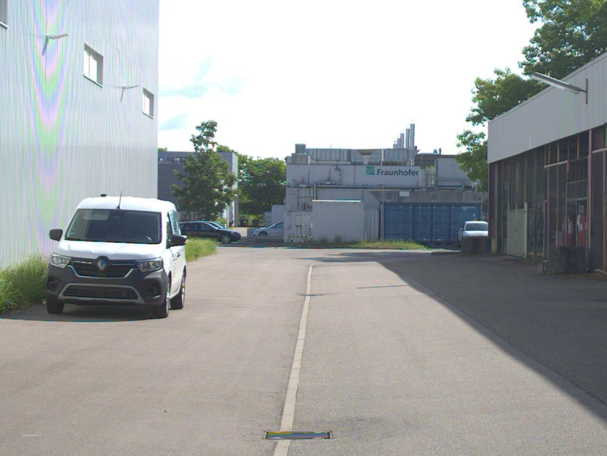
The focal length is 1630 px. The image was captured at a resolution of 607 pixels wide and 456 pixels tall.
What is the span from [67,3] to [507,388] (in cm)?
3009

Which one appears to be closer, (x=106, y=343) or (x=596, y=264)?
(x=106, y=343)

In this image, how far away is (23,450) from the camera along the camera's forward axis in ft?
35.4

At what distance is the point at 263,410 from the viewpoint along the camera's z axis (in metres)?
13.6

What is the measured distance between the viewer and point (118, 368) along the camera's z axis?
16501mm

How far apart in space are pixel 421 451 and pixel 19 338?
31.1 feet

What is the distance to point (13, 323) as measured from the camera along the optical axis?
2207 cm

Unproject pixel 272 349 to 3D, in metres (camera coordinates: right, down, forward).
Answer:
(-0.37, 1.45, 19.57)

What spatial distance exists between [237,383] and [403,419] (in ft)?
10.2

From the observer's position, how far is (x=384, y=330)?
22634 mm

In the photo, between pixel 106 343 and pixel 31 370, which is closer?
pixel 31 370

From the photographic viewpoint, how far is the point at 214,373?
16.5m

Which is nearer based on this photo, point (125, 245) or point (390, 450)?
point (390, 450)

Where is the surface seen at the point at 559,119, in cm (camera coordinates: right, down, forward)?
(822, -345, 5237)

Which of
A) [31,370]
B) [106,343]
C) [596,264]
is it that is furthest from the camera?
[596,264]

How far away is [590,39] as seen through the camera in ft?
240

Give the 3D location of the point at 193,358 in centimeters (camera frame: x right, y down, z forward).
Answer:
(-121, 143, 1792)

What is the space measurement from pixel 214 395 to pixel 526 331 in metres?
7.98

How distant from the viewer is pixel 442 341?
20.5 metres

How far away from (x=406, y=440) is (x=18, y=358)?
658 centimetres

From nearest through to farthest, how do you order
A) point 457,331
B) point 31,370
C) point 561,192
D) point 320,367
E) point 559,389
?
point 559,389 → point 31,370 → point 320,367 → point 457,331 → point 561,192

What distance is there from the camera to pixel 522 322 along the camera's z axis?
23.7 m

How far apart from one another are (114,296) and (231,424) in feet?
37.2
